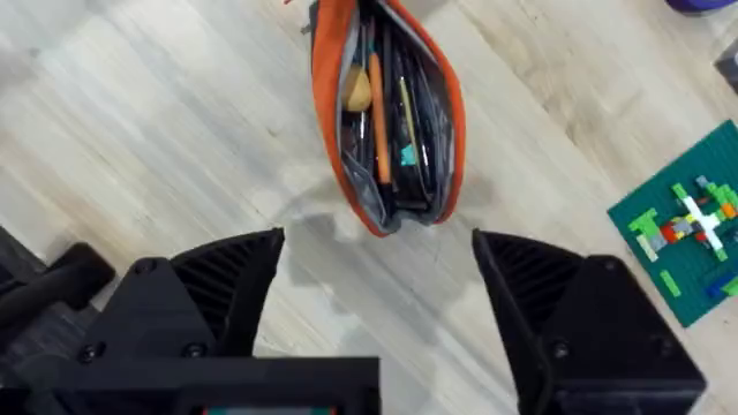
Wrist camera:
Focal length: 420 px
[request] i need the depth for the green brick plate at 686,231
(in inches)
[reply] 16.9 in.
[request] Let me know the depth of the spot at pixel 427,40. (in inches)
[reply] 11.9 in.
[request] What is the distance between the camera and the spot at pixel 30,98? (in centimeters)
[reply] 38.2 cm.
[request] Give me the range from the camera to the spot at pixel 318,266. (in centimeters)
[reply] 42.2 cm.
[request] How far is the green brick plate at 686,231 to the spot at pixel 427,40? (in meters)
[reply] 0.340 m.
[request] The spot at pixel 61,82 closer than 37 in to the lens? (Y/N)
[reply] Y.
